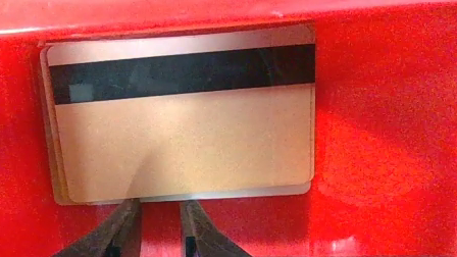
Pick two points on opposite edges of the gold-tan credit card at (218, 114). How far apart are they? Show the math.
Actual size ≈ 9.1 cm
Edges: (47, 128), (314, 107)
Apparent size = √((314 - 47)² + (128 - 107)²) = 268 px
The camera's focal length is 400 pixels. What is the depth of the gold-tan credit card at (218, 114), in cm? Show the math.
Distance = focal length × actual size / apparent size = 400 × 9.1 / 268 = 13.6 cm
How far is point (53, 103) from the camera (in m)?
0.14
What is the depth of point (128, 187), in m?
0.14
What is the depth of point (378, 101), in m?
0.11
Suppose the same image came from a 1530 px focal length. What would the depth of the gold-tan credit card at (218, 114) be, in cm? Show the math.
Distance = focal length × actual size / apparent size = 1530 × 9.1 / 268 = 52.0 cm
